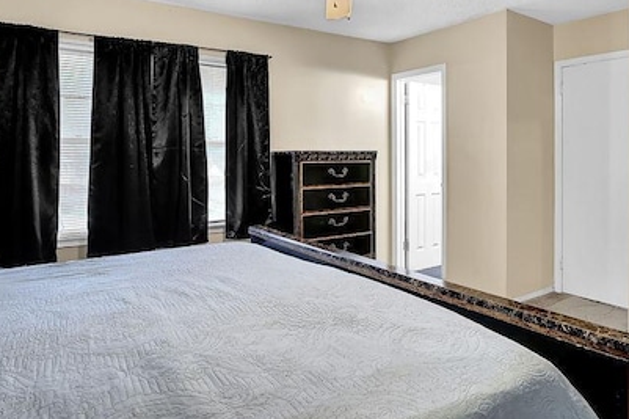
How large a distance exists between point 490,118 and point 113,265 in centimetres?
317

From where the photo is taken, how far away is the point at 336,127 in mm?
4608

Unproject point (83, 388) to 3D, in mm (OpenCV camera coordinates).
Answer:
(-508, 388, 1106)

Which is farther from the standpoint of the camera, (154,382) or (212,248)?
(212,248)

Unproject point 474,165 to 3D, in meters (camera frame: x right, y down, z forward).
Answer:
(1.45, -0.41, 4.17)

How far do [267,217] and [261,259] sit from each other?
76.8 inches

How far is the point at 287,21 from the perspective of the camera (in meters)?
4.07

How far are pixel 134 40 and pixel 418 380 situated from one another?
10.9 ft

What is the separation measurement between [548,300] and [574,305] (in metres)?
0.21

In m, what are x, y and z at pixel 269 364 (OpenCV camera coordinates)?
(-0.11, 0.37, 1.19)

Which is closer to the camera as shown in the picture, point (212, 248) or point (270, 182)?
point (212, 248)

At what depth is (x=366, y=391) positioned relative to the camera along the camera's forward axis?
3.50 ft

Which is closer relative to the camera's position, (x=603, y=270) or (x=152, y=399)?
(x=152, y=399)

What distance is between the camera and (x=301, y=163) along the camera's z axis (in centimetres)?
397

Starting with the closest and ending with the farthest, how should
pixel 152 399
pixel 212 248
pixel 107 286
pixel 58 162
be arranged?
1. pixel 152 399
2. pixel 107 286
3. pixel 212 248
4. pixel 58 162

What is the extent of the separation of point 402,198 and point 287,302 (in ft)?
11.7

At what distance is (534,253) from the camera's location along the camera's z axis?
421cm

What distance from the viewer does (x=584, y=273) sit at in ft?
13.8

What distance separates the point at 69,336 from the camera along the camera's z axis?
55.6 inches

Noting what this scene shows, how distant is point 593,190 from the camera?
158 inches

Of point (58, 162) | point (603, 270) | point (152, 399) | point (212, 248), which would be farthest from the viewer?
point (603, 270)

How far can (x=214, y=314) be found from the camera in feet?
5.11

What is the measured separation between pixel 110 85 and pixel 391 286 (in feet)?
8.69
